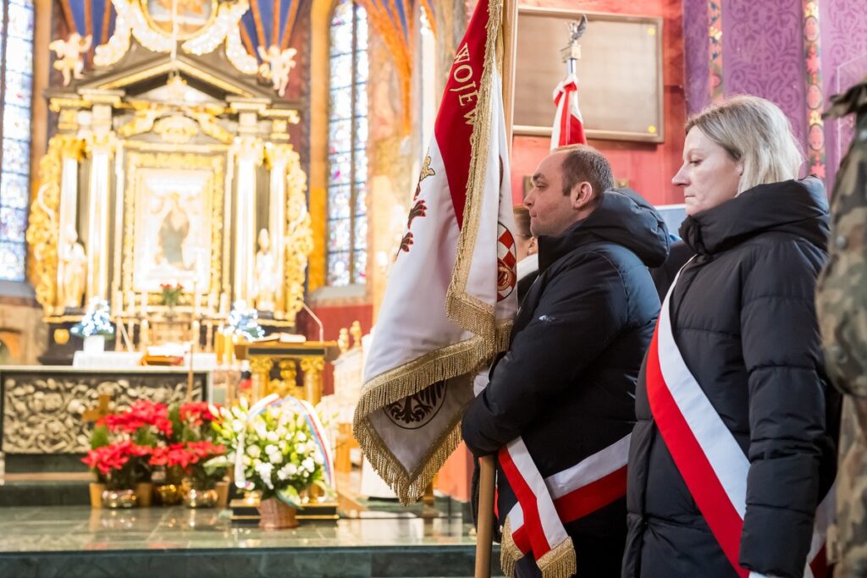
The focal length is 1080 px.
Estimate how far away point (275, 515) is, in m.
5.312
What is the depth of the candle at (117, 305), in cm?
1499.2
